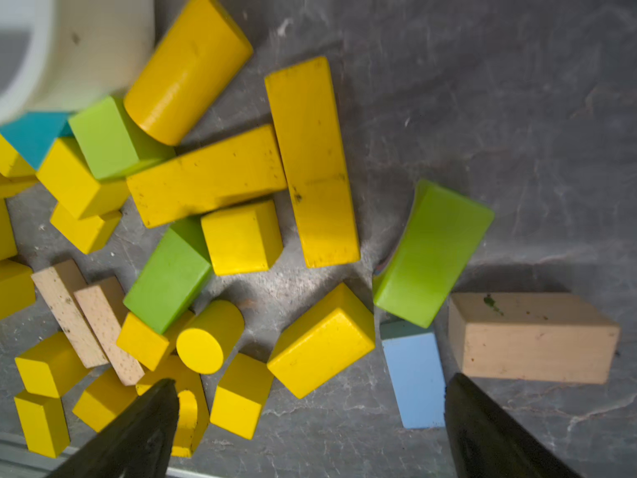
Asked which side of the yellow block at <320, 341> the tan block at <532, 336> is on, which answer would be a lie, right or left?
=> Left.
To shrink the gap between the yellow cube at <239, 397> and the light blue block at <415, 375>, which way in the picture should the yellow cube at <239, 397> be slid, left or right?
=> Right.
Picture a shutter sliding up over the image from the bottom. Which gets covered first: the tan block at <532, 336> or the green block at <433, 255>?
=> The tan block.
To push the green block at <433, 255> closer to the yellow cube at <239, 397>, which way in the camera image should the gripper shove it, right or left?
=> Left.
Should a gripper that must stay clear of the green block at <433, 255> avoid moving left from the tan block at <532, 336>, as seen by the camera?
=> Yes.
